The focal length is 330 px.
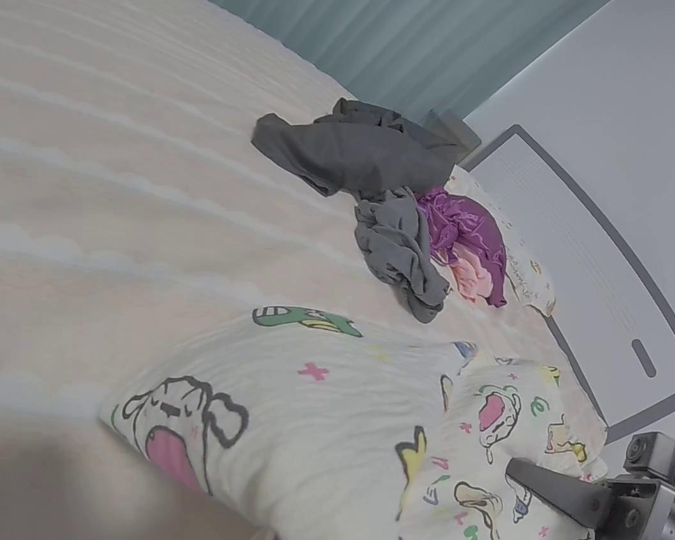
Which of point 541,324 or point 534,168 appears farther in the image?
point 534,168

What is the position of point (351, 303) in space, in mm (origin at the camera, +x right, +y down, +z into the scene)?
(13, 29, 290)

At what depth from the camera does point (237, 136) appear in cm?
34.8

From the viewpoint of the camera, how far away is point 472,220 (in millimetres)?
589

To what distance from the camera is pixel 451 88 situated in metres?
1.695

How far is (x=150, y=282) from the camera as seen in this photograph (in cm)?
16.6

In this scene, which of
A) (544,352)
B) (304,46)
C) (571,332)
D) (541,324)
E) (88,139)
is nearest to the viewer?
(88,139)

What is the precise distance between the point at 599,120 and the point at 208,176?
1.779m

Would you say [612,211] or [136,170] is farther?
[612,211]

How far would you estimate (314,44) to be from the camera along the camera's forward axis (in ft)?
4.356

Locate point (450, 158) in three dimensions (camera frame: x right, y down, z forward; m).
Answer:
(0.183, -0.187, 0.524)

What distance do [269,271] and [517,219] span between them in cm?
150.5

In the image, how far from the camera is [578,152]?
51.41 inches

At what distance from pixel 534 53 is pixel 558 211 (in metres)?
0.984

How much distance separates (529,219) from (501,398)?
4.868 feet

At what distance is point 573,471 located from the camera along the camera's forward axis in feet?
0.515

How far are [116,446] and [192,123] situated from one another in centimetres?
30.1

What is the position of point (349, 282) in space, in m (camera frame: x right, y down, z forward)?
(0.011, 0.012, 0.310)

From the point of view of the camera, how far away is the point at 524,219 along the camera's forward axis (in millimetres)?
1408

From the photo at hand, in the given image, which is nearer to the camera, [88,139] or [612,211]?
[88,139]

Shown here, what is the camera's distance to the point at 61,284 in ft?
0.424

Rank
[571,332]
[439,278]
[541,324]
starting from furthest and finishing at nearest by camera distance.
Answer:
1. [571,332]
2. [541,324]
3. [439,278]

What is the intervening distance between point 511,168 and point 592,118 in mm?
473
